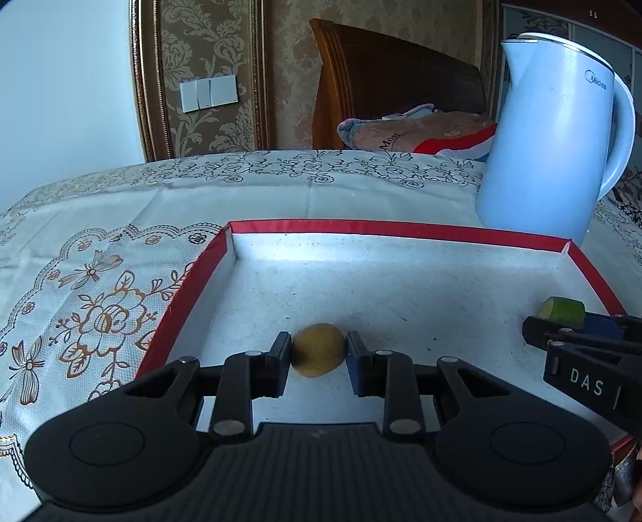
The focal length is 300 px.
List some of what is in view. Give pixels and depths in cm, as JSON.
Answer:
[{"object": "red-rimmed tray", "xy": [393, 229], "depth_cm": 22.8}, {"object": "brown fruit", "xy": [318, 350], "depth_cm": 14.0}]

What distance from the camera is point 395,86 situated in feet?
3.734

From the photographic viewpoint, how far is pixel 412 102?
1.245 meters

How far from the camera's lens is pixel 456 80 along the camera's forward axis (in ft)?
5.001

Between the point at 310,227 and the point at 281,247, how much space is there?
2.8 centimetres

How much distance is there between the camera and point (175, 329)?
0.510 ft

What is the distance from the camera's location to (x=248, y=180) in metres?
0.381

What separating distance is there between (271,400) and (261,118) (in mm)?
942

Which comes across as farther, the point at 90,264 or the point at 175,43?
the point at 175,43

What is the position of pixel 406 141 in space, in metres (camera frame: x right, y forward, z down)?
(0.294, 0.906, -0.416)

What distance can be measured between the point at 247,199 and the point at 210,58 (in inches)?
25.77

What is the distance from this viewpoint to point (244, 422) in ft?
0.204

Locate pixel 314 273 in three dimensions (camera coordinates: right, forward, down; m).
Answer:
(-0.002, 0.228, 0.005)

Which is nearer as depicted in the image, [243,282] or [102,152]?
[243,282]

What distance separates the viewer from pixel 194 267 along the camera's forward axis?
7.21 inches

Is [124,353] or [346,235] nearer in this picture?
[124,353]

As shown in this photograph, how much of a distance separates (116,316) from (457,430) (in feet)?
0.755

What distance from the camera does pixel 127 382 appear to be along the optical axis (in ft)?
0.487
